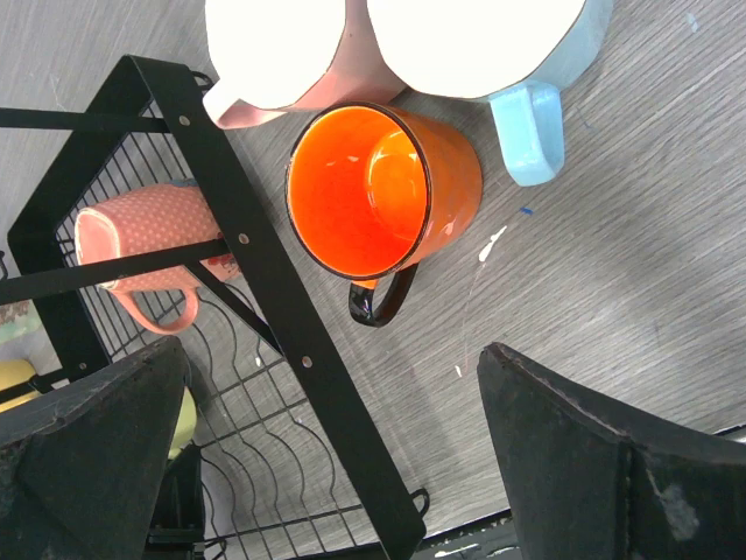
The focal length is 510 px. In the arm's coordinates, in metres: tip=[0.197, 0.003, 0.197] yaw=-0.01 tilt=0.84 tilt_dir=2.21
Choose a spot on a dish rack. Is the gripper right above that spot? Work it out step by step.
Dish rack: pixel (289, 477)
Spot straight below the gripper: (510, 252)
Error right in the image: about -0.171 m
Error up in the image: about -0.215 m
Image right, in the arm's axes = (cos(yaw), sin(yaw)) = (cos(-0.01), sin(-0.01)) = (1.000, -0.010)
Image up, in the arm's axes = (-sin(yaw), cos(yaw)) = (0.010, 1.000)
Move = error right * image right + error up * image up = -0.171 * (1.000, -0.010) + (-0.215) * (0.010, 1.000) = (-0.173, -0.213) m
New position = tip + move = (0.197, 0.003) + (-0.173, -0.213) = (0.024, -0.210) m
Length of the move = sqrt((-0.173)^2 + (-0.213)^2) = 0.274 m
Lined up (within 0.02 m)? 0.274 >= 0.02, so no
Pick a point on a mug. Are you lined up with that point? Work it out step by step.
Mug: pixel (385, 180)
Spot straight below the gripper: (510, 252)
Error right in the image: about -0.081 m
Error up in the image: about 0.041 m
Image right, in the arm's axes = (cos(yaw), sin(yaw)) = (cos(-0.01), sin(-0.01)) = (1.000, -0.010)
Image up, in the arm's axes = (-sin(yaw), cos(yaw)) = (0.010, 1.000)
Move = error right * image right + error up * image up = -0.081 * (1.000, -0.010) + 0.041 * (0.010, 1.000) = (-0.081, 0.042) m
New position = tip + move = (0.197, 0.003) + (-0.081, 0.042) = (0.116, 0.045) m
Length of the move = sqrt((-0.081)^2 + 0.042^2) = 0.091 m
Lined up (within 0.02 m)? 0.091 >= 0.02, so no
